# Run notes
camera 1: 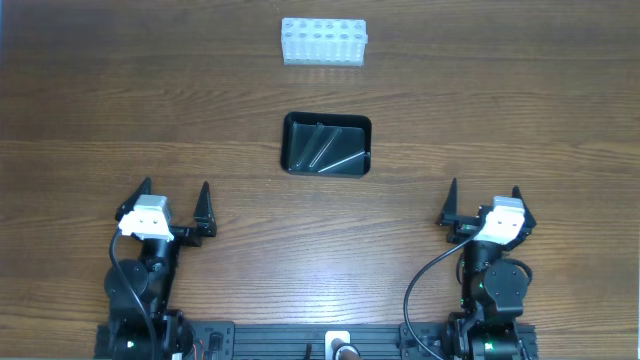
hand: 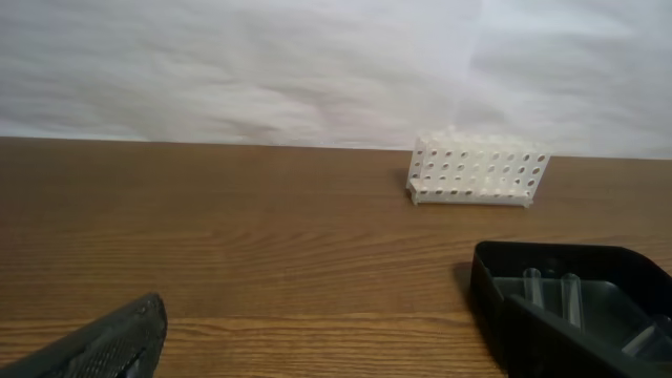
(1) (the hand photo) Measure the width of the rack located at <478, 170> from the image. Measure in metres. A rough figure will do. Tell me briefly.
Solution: Around 0.10 m across.
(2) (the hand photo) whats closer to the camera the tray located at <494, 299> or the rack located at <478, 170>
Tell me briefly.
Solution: The tray, by the look of it.
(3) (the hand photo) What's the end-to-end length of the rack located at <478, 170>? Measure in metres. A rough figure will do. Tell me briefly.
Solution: It comes to about 0.19 m.
